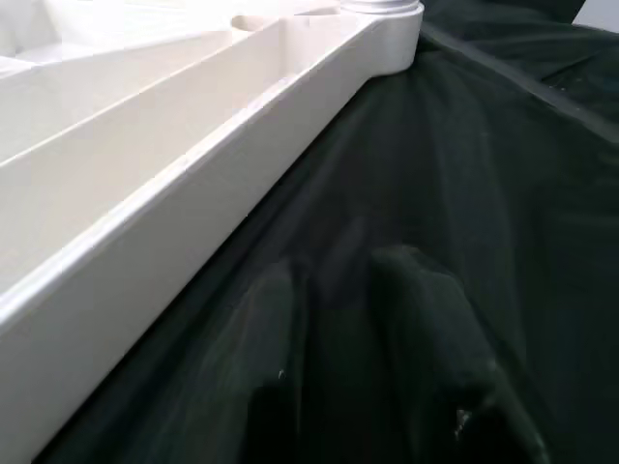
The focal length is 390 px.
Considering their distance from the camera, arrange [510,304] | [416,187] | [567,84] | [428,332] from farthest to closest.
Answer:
[567,84], [416,187], [510,304], [428,332]

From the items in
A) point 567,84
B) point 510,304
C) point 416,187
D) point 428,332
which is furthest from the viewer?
point 567,84

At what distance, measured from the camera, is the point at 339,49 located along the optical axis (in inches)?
6.06

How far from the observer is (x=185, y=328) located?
93 mm

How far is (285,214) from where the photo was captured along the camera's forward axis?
0.12 m

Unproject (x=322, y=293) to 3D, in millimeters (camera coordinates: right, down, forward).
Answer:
(4, 17, 102)

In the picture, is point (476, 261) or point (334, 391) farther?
point (476, 261)

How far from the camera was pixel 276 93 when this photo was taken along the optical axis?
0.12 metres

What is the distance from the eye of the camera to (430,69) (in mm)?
232

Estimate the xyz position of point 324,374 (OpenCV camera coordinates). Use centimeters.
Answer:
(0.3, 3.1, 8.3)

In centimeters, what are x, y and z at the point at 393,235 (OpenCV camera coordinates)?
(2.6, 0.2, 11.9)

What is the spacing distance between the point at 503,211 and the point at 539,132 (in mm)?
68

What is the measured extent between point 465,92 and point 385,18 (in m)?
0.06

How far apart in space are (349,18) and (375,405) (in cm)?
17.7

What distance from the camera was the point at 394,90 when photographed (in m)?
0.21

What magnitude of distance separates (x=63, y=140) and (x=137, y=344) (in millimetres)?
57

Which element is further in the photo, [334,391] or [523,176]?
[523,176]

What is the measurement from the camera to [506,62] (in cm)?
24.2

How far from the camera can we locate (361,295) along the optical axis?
100mm

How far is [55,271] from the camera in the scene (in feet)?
0.21

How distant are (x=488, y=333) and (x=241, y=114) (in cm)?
8.0

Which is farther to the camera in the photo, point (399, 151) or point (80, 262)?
point (399, 151)
